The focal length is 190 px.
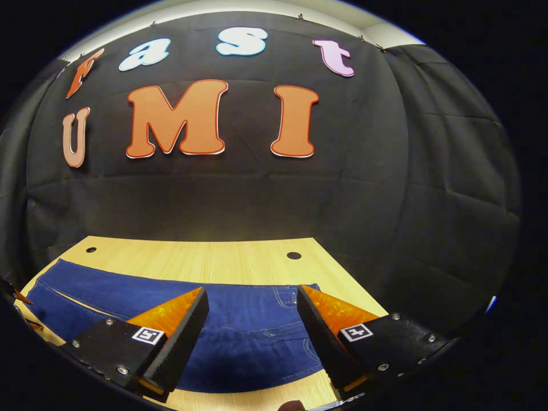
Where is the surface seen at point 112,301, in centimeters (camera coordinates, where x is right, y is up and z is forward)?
(-37.5, -26.5, 24.5)

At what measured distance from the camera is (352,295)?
1.259ft

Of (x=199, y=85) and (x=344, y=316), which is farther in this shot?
(x=199, y=85)

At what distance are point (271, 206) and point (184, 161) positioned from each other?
0.327 meters

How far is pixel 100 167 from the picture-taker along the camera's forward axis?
0.403 m

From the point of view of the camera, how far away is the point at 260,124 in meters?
0.489

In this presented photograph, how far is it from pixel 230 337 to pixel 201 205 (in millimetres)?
447

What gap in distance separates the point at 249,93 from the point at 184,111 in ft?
0.654

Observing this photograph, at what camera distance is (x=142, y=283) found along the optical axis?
348mm

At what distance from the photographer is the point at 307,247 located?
64.9 cm

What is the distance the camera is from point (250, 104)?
456mm

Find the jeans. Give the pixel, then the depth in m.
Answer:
[246, 336], 0.258 m

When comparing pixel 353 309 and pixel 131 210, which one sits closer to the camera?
pixel 353 309

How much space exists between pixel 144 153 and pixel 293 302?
62.2 centimetres

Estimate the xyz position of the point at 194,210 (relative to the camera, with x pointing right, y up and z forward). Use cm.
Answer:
(-26.1, -1.7, 56.0)

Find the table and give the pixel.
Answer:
(201,257)

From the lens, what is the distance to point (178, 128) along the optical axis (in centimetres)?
43.1

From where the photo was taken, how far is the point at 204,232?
1.977 feet
